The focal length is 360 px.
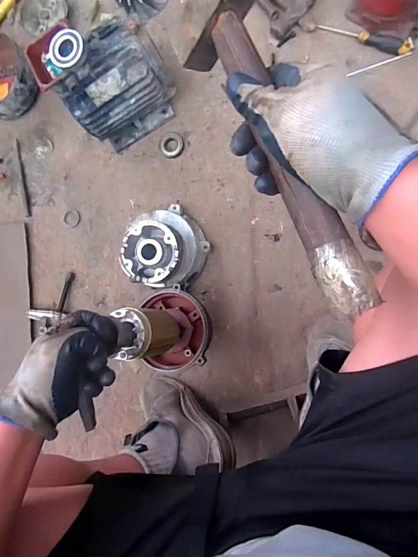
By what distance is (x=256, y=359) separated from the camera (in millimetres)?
844

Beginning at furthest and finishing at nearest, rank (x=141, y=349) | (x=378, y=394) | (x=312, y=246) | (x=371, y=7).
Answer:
(x=371, y=7) > (x=141, y=349) > (x=378, y=394) > (x=312, y=246)

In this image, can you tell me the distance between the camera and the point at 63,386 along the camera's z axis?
41.9 cm

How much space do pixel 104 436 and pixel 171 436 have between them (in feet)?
1.042

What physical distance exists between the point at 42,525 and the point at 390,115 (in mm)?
949

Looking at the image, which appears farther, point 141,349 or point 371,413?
point 141,349

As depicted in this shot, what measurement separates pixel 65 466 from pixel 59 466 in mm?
11

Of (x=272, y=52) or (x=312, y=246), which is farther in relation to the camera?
(x=272, y=52)

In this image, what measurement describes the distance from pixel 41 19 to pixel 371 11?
830 mm

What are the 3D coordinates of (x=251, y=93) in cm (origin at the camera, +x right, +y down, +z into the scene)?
(3.3, -14.1, 27.3)

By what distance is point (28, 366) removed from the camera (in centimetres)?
41.0

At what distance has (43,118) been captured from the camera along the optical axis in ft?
3.252

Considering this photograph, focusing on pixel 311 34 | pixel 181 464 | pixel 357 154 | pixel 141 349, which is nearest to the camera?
pixel 357 154

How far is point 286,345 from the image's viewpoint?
82.8 cm

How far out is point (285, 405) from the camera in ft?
2.622

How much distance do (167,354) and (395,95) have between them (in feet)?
2.505

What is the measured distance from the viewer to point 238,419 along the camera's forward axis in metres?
0.832

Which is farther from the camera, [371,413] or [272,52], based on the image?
[272,52]

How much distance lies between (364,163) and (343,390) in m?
0.255

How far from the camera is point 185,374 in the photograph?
2.875ft

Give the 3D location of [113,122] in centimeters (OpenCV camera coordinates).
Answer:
(-21.6, -35.6, 83.5)

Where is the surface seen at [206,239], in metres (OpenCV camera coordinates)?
(-0.003, -0.092, 0.877)

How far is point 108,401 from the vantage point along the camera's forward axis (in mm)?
929
